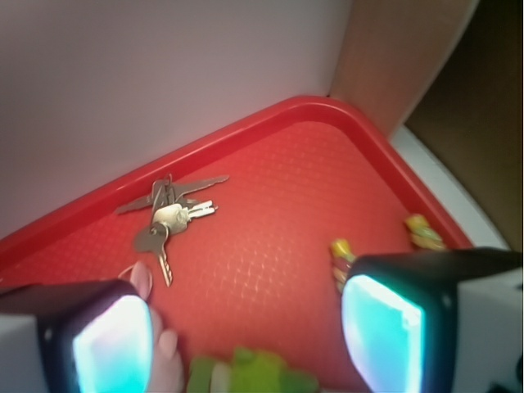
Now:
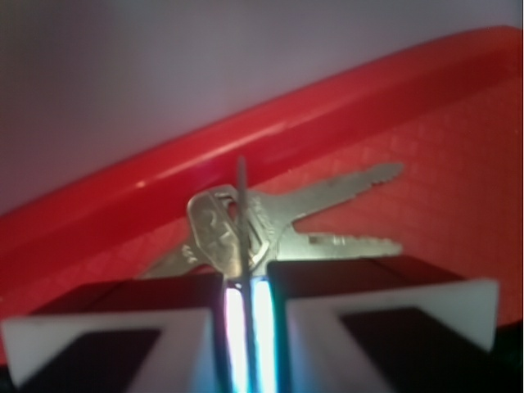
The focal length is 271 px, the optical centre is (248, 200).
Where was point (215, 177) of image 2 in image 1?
[157, 178]
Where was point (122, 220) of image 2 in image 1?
[124, 196]
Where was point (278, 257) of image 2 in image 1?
[180, 205]
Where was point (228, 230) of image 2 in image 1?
[163, 194]
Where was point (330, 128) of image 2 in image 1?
[199, 158]
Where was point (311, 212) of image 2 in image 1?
[193, 189]
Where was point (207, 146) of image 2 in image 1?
[153, 168]
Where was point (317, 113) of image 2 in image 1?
[192, 153]
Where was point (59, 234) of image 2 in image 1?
[102, 202]
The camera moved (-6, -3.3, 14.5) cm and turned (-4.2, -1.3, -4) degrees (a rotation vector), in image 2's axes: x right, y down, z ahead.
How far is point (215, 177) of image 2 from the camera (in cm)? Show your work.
In image 1: (157, 178)
Lens distortion: small
With the camera's turn undone = (157, 178) rotated by (4.2, 1.3, 4) degrees = (165, 152)
Shift in x = 165 − 215 = -50 px
Pixels from centre = 165 − 248 = -83 px
Depth = (focal length × move right − pixels from centre × move ahead) ÷ shift = (271 × (-6) − (-83) × 14.5) ÷ (-50) = (-1626 − (-1203.5)) ÷ (-50) = -422.5 ÷ (-50) = 8.4 cm
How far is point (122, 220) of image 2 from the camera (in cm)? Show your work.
In image 1: (124, 196)
Lens distortion: small
With the camera's turn undone = (124, 196) rotated by (4.2, 1.3, 4) degrees = (132, 168)
Shift in y = 168 − 220 = -52 px
Pixels from centre = 168 − 200 = -32 px
Depth = (focal length × move down − pixels from centre × move ahead) ÷ shift = (271 × (-3.3) − (-32) × 14.5) ÷ (-52) = (-894.3 − (-464)) ÷ (-52) = -430.3 ÷ (-52) = 8.3 cm
